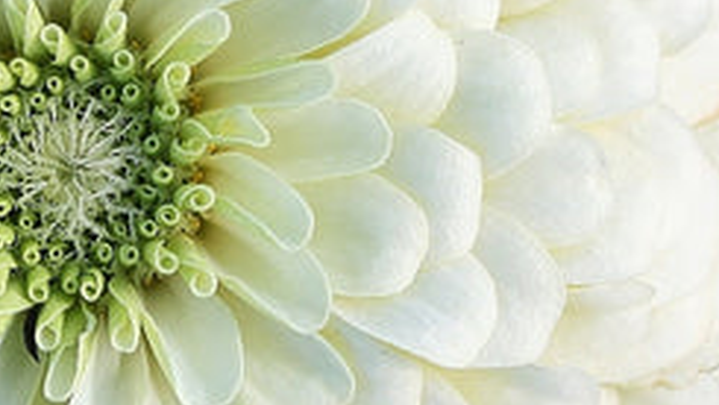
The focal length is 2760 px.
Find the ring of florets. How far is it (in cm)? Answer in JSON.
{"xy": [63, 174], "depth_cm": 18.1}
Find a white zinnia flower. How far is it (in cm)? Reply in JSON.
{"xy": [101, 157], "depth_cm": 18.1}
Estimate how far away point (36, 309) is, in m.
0.187
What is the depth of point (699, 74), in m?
0.182
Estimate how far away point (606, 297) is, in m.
0.178
